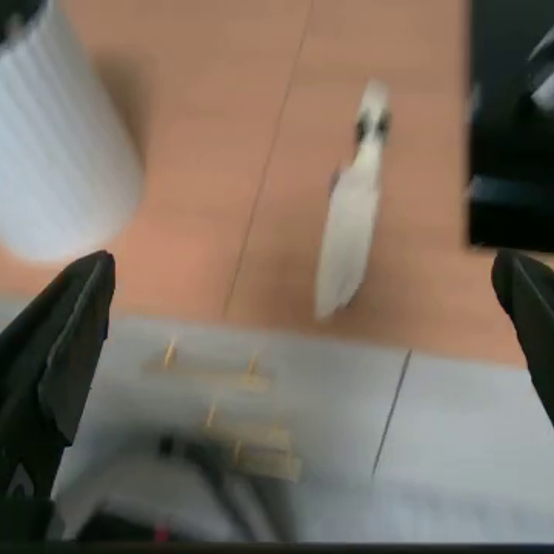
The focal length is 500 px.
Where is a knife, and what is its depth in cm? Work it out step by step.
Location: (350, 216)
Endpoints: (330, 197), (377, 205)
Size in pixels = sqrt((377 - 330)^2 + (205 - 197)^2) = 48 px
Real size: about 4.2 cm
Depth = focal length * real size / size in pixels = 500 * 4.2 / 48 = 43.8 cm
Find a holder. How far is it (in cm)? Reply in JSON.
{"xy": [10, 131], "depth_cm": 36.1}
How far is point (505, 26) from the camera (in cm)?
54.3
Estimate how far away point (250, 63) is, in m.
0.567
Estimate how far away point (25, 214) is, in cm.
42.9
